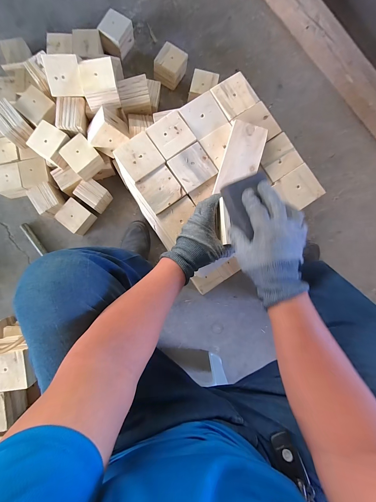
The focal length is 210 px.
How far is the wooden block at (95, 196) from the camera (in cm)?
75.3
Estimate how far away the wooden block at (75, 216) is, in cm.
75.8
